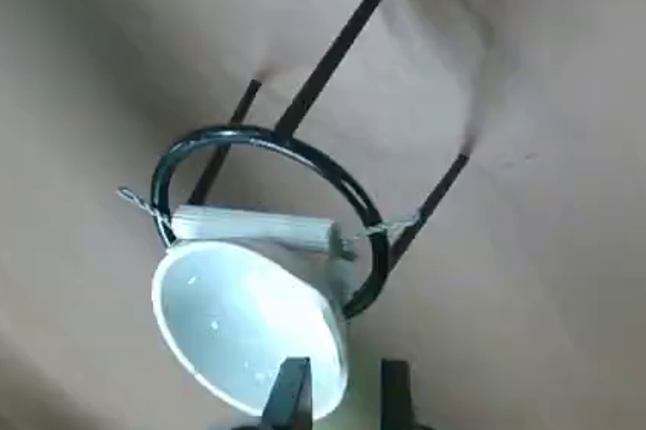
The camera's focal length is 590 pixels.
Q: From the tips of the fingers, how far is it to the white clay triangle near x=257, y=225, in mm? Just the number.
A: 52
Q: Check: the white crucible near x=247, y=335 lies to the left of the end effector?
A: yes
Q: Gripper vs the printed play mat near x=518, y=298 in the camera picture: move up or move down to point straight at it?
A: not in view
